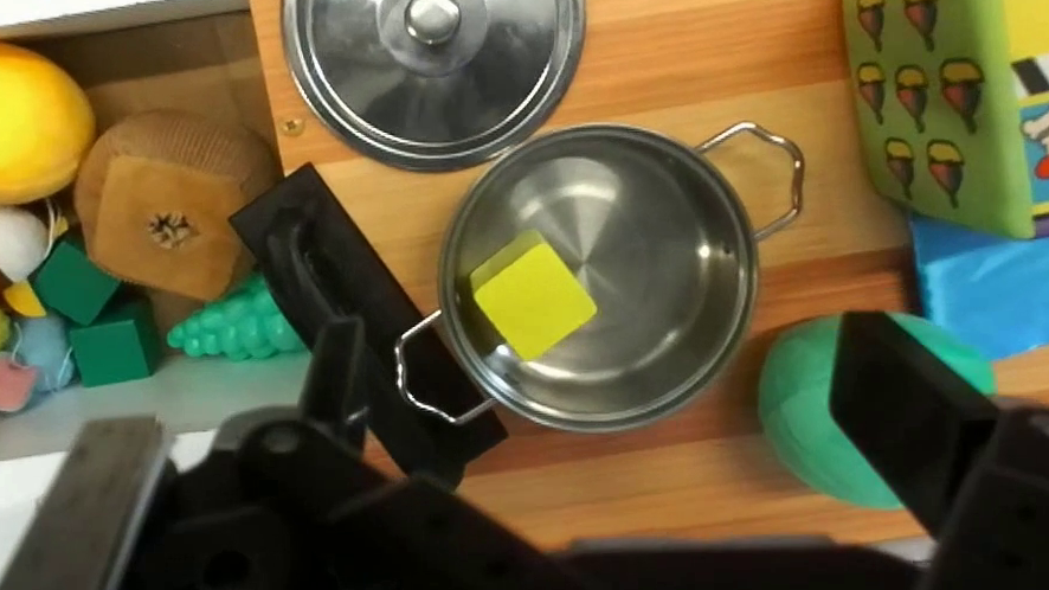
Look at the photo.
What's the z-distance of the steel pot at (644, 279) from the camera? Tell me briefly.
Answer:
About 32 centimetres.
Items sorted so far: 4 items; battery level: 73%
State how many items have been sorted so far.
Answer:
4 items
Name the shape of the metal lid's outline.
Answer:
Round
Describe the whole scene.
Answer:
A metal pot with two wire handles sits on a striped wooden surface with a yellow block inside it, and a metal lid lies beside it. On the left, a compartment holds various colourful toy-like objects, including green blocks and a yellow rounded item. A green rounded object, a blue item and a patterned green object are on the right, and black gripper parts show along the bottom.
